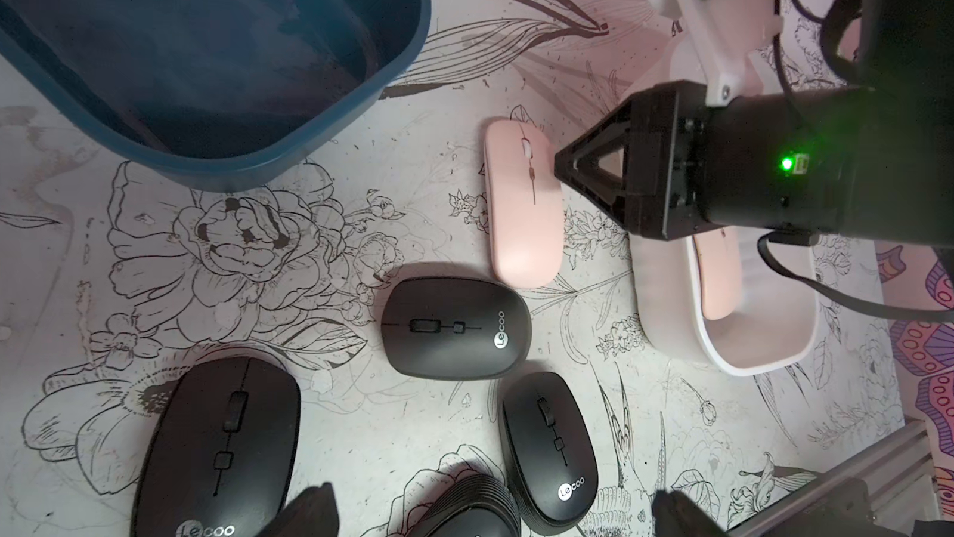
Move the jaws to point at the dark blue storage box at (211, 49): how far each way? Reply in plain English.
Move the gripper 15.2 centimetres left and 9.7 centimetres up.

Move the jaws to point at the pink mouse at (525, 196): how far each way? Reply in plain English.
Move the gripper 1.9 centimetres right and 1.4 centimetres up.

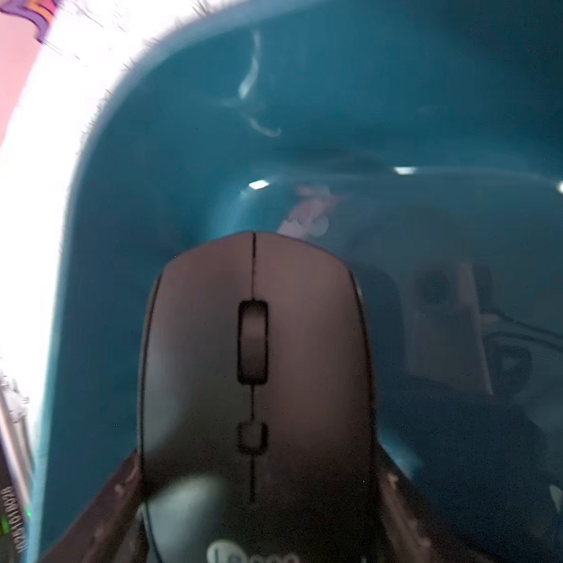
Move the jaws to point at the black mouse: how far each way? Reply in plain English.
Move the gripper 0.1 centimetres left and 3.7 centimetres up.

